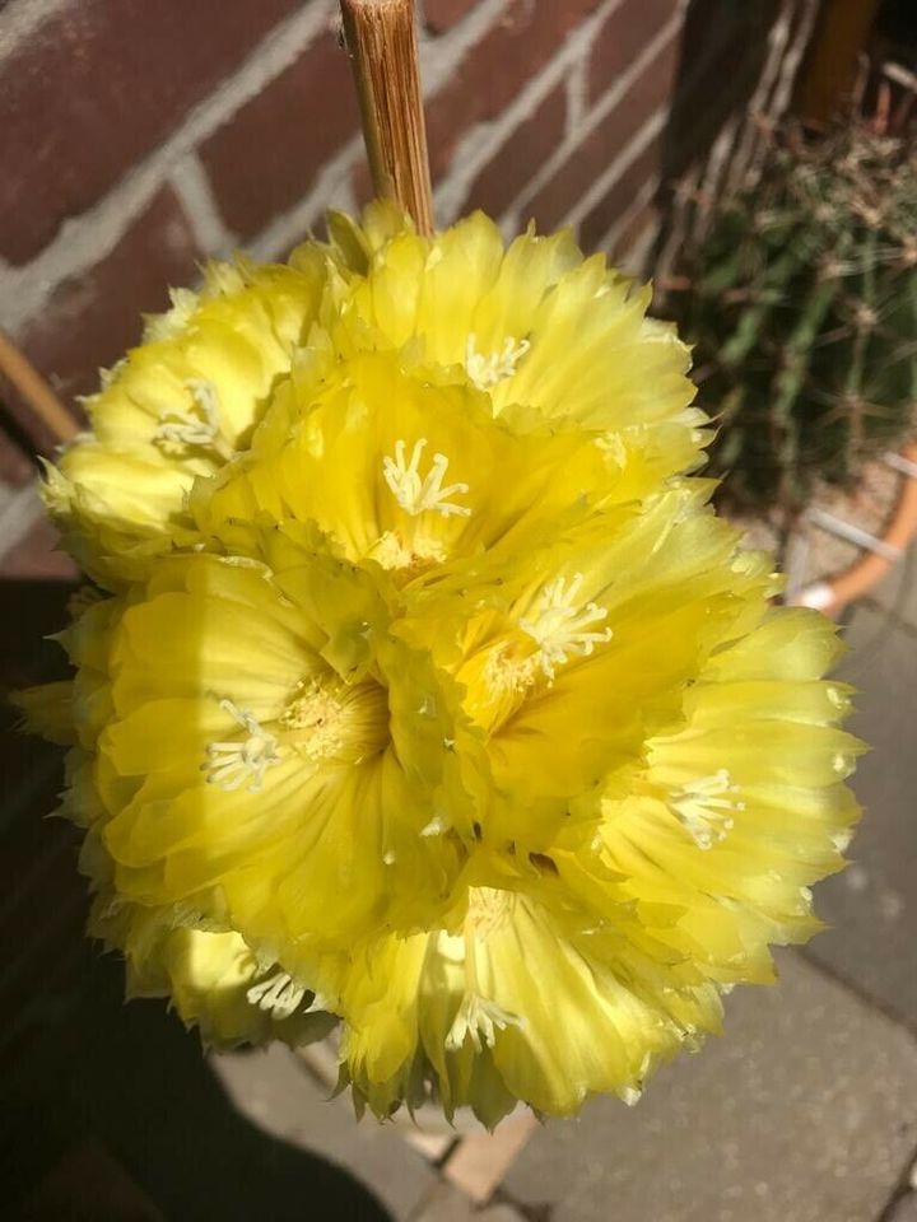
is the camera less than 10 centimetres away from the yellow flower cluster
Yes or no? no
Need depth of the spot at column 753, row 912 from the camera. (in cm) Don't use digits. twenty-nine centimetres
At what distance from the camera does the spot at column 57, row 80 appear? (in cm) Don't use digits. thirty-three centimetres
